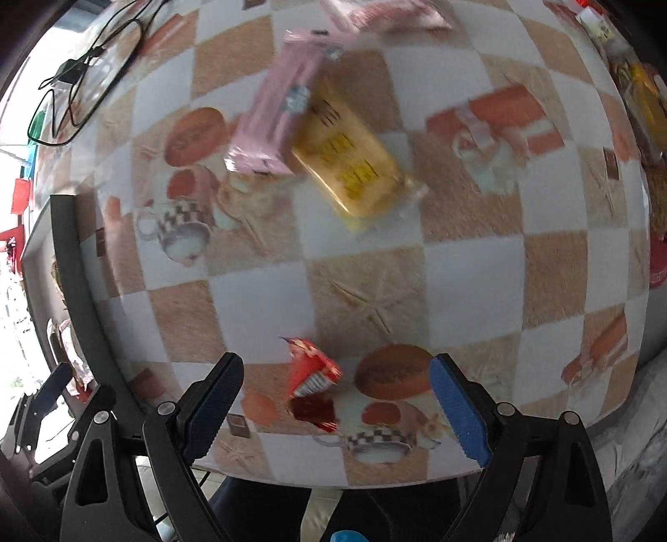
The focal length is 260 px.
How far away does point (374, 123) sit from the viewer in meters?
0.13

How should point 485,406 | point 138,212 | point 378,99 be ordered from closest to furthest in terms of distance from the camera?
point 485,406
point 378,99
point 138,212

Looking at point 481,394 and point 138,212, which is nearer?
point 481,394

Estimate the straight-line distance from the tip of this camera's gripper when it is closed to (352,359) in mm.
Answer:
41

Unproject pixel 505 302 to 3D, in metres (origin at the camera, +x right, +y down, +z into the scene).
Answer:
(0.114, 0.012, 0.146)

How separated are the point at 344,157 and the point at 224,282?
112 millimetres

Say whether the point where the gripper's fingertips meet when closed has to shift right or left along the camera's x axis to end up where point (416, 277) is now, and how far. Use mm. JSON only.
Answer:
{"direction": "right", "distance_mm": 47}

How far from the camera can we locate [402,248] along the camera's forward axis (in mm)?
147

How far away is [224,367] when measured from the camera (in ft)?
0.31

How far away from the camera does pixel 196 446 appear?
0.199 feet

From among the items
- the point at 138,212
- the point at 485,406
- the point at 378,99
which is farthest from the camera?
the point at 138,212

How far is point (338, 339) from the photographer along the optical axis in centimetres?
16.4

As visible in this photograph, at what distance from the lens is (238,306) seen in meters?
0.17

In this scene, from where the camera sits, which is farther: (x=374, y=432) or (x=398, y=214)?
(x=374, y=432)

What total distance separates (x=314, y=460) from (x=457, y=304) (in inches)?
6.95

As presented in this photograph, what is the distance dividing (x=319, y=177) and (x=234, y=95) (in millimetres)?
96

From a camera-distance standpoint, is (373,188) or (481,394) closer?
(481,394)

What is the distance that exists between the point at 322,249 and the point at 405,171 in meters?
0.07

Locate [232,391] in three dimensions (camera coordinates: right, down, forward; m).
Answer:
(-0.043, 0.045, 0.095)

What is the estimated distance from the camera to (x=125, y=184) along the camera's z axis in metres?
0.15

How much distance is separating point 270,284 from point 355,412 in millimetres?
112

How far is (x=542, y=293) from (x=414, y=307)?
0.330 ft

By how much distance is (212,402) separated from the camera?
0.08 metres

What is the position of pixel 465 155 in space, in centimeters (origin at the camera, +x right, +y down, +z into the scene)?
(7.9, -7.9, 12.9)

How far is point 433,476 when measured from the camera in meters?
0.18

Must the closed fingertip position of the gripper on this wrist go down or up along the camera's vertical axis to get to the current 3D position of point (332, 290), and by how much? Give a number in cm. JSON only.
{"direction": "up", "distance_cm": 3.3}

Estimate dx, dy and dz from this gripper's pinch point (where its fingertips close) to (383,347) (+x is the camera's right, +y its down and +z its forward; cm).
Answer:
(2.9, 0.5, 3.3)
